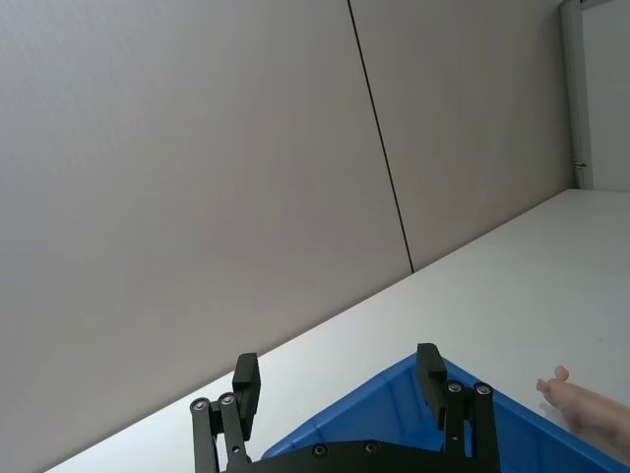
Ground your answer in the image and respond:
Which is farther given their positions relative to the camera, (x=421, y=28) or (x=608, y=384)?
(x=421, y=28)

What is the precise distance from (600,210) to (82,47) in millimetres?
787

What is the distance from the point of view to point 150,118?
17.29 inches

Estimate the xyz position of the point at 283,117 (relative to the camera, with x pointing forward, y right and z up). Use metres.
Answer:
(0.509, -0.044, 0.148)

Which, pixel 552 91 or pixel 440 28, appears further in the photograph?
pixel 552 91

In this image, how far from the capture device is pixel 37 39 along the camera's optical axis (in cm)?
38.4

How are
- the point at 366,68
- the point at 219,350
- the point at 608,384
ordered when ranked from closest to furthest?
the point at 608,384
the point at 219,350
the point at 366,68

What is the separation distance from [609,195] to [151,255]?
76.4 cm

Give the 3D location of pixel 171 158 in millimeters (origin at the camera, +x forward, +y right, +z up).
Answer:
(454, -170, 85)

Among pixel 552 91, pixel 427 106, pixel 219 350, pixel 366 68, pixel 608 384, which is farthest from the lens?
pixel 552 91

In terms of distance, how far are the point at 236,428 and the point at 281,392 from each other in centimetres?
33.6

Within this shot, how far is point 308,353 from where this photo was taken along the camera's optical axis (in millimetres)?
512

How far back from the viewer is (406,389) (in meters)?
0.34

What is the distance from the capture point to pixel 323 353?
0.50 metres

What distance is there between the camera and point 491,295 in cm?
52.8

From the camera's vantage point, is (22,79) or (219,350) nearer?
(22,79)

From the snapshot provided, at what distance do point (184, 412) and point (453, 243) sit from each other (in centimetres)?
48.9

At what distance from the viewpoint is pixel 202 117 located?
464 millimetres

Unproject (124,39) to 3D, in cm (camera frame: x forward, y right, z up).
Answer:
(41.7, -20.9, 20.7)

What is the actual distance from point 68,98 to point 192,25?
15.9 centimetres

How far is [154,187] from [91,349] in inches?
7.68

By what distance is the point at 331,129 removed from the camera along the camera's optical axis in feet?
1.77

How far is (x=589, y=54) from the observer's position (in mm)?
640
